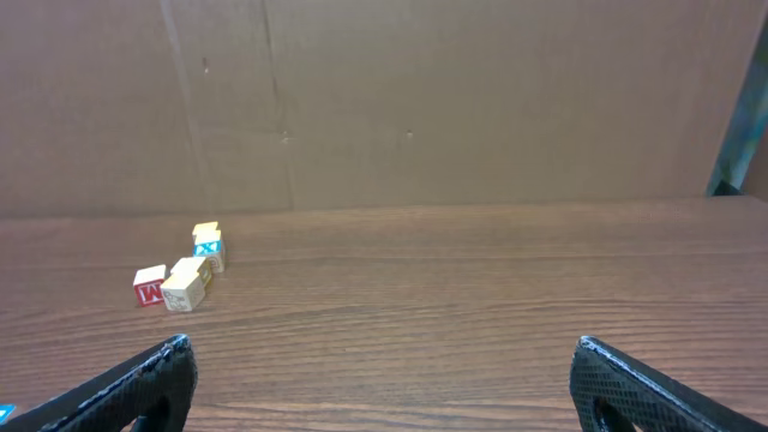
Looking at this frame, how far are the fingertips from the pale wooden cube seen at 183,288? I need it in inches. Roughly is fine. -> The pale wooden cube seen at 183,288 is 15 in away.
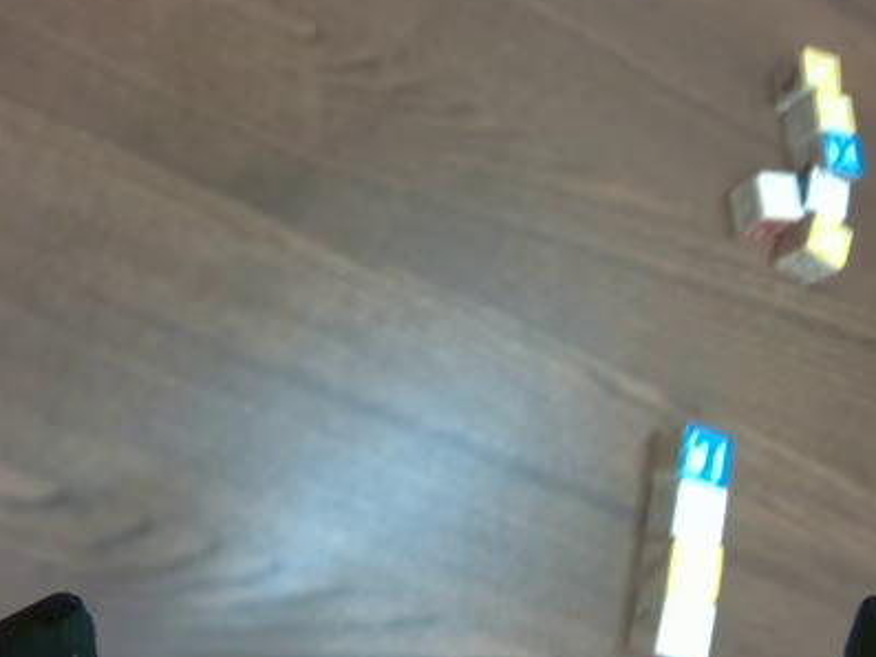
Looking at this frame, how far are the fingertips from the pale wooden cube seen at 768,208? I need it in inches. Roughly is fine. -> The pale wooden cube seen at 768,208 is 17 in away.
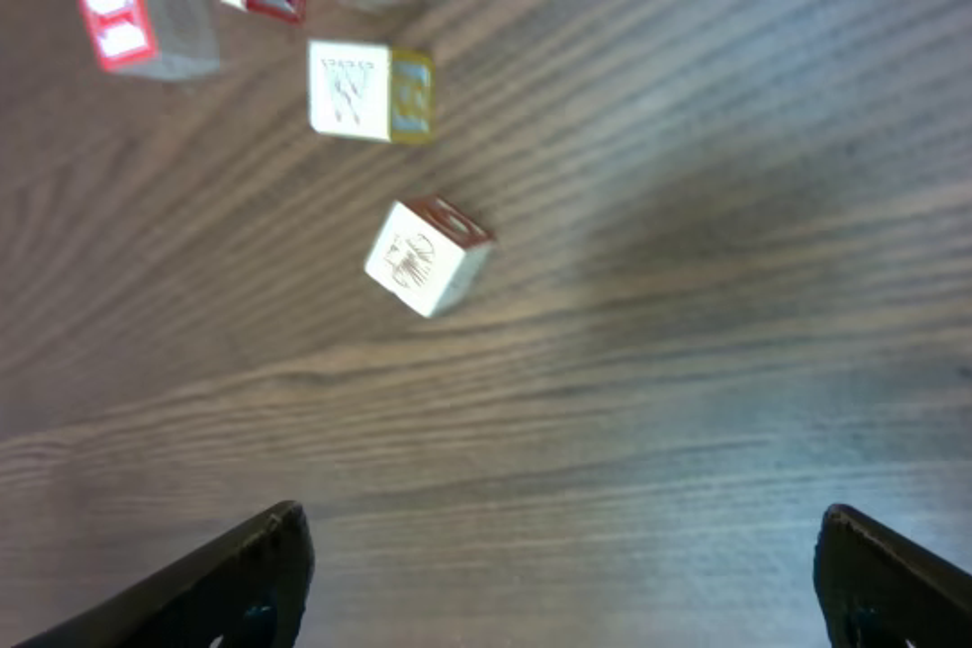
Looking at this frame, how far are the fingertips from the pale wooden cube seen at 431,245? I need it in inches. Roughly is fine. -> The pale wooden cube seen at 431,245 is 5 in away.
